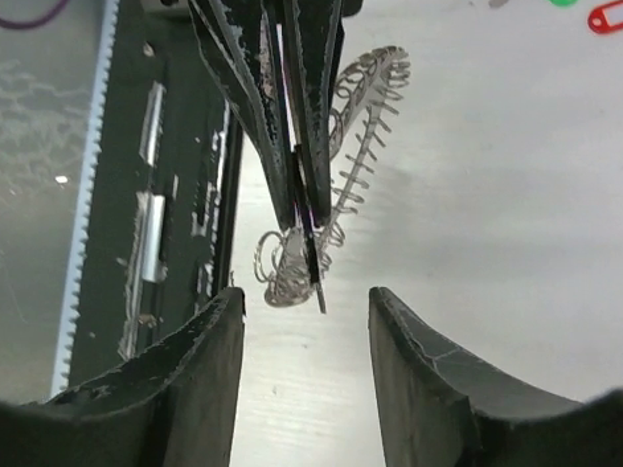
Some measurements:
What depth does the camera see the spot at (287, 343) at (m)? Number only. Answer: 0.382
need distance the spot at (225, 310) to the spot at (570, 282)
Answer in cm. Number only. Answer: 30.4
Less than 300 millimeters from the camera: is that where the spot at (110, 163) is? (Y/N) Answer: N.
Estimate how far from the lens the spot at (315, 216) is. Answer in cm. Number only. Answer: 15.6
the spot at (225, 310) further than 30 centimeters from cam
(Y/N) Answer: N.
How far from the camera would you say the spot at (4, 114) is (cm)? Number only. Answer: 46.4
